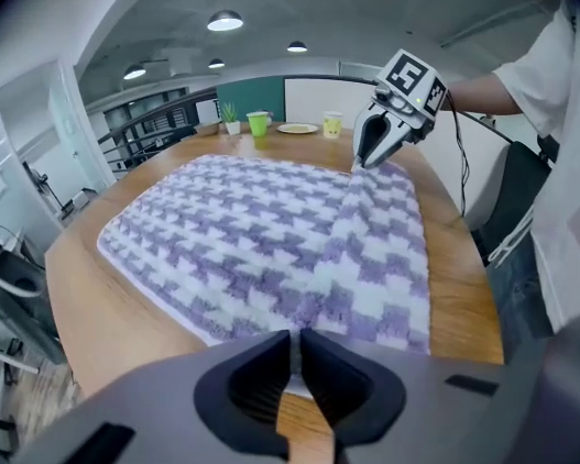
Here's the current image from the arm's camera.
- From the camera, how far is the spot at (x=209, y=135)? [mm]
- 638 mm
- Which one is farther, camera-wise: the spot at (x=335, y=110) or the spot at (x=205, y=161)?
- the spot at (x=335, y=110)
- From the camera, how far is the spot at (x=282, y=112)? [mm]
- 794 mm
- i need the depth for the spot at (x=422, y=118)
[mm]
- 179 mm
